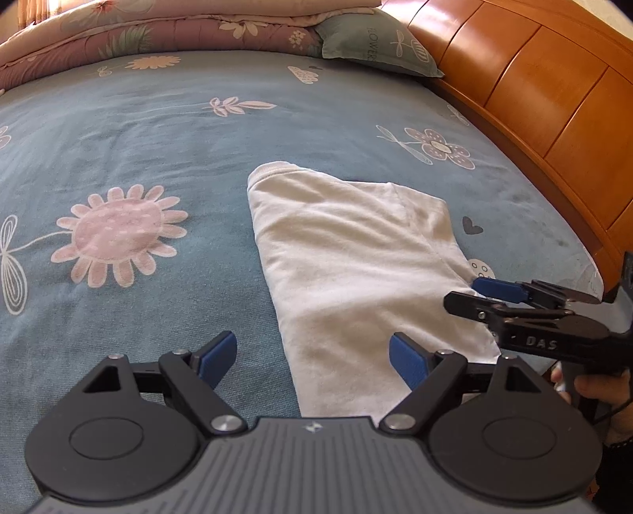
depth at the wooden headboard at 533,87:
53 centimetres
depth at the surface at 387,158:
43 centimetres
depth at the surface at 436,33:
77 centimetres
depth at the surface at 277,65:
62 centimetres
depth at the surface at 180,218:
27 centimetres
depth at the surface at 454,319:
23 centimetres
